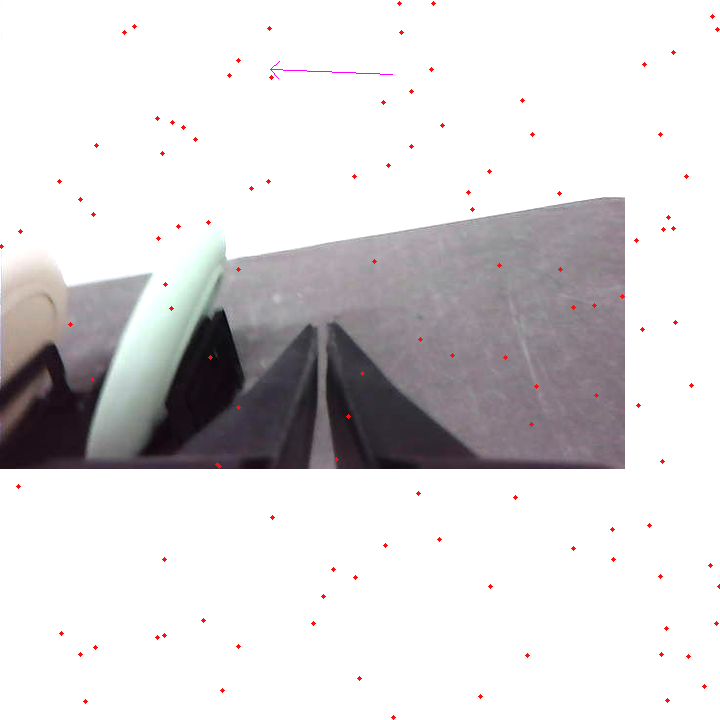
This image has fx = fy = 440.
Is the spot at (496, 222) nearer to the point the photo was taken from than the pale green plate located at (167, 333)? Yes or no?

no

